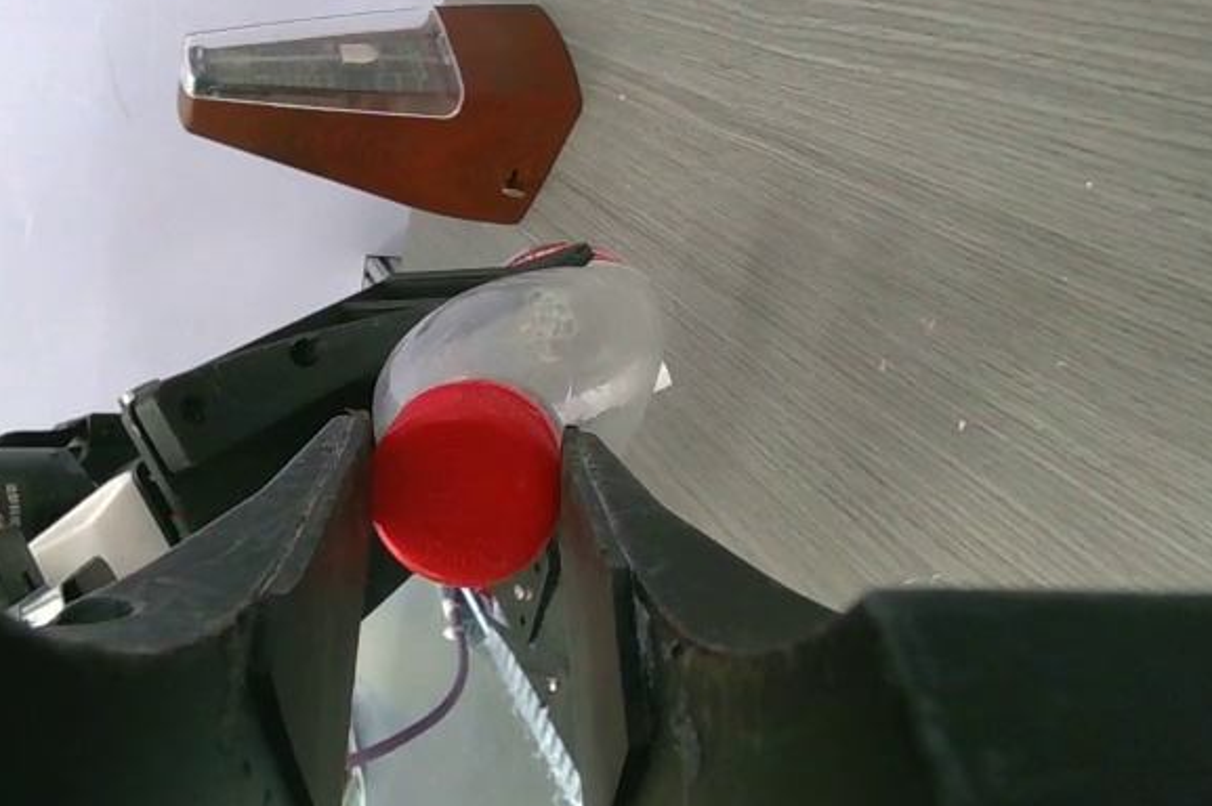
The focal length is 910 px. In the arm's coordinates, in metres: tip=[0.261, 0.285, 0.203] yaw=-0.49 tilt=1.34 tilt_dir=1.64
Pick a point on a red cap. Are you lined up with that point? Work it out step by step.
Red cap: pixel (469, 446)
Where the gripper would land, going straight down: (1155, 436)
Offset right in the picture ≈ 0.016 m (measured parallel to the ground, though from here the point appears left of the landing spot)
Offset up in the picture ≈ 0.000 m
Picture right, in the arm's axes = (cos(yaw), sin(yaw)) = (cos(-0.49), sin(-0.49)) = (0.882, -0.471)
Picture up, in the arm's axes = (-sin(yaw), cos(yaw)) = (0.471, 0.882)
Move = offset right × picture right + offset up × picture up = 0.016 × (0.882, -0.471) + 0.000 × (0.471, 0.882) = (0.014, -0.008) m
Goal = tip + move = (0.261, 0.285) + (0.014, -0.008) = (0.275, 0.277) m
Distance to move = √(0.014² + (-0.008)²) = 0.016 m
Lined up (within 0.02 m)? 0.016 < 0.02, so yes
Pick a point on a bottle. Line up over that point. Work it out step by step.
Bottle: pixel (532, 362)
Where the gripper would land, going straight down: (1155, 436)
Offset right in the picture ≈ -0.031 m
Offset up in the picture ≈ 0.016 m
Picture right, in the arm's axes = (cos(yaw), sin(yaw)) = (cos(-0.49), sin(-0.49)) = (0.882, -0.471)
Picture up, in the arm's axes = (-sin(yaw), cos(yaw)) = (0.471, 0.882)
Move = offset right × picture right + offset up × picture up = -0.031 × (0.882, -0.471) + 0.016 × (0.471, 0.882) = (-0.020, 0.029) m
Goal = tip + move = (0.261, 0.285) + (-0.020, 0.029) = (0.241, 0.314) m
Distance to move = √((-0.020)² + 0.029²) = 0.035 m
Lined up before moving (within 0.02 m)? 0.035 ≥ 0.02, so no
